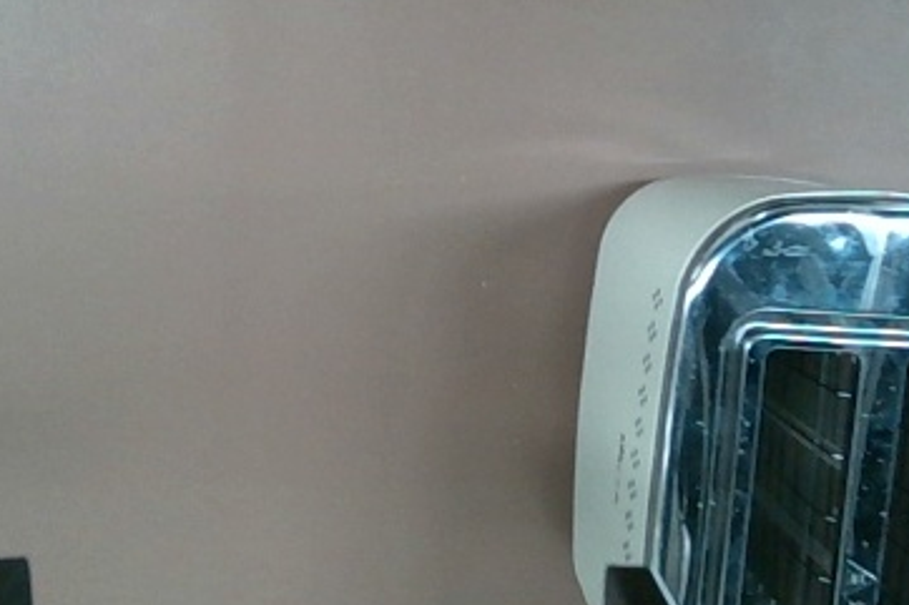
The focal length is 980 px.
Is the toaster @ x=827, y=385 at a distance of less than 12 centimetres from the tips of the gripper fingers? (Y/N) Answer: N
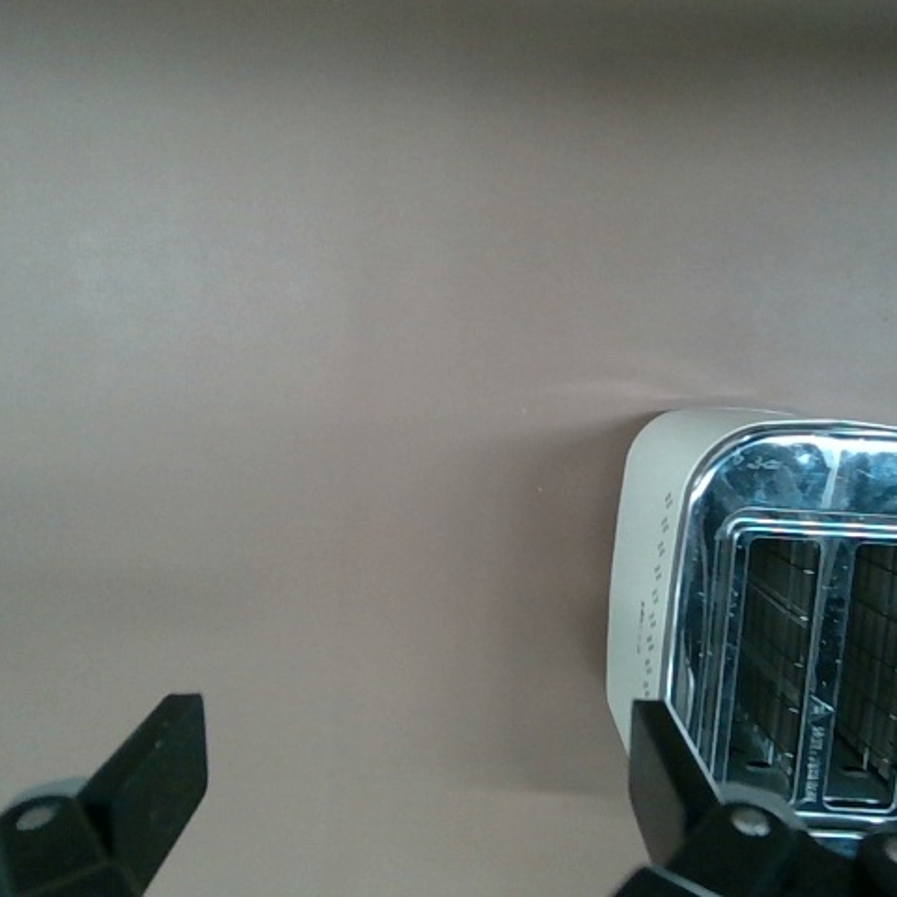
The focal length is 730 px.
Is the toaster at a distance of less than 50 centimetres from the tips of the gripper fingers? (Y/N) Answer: Y
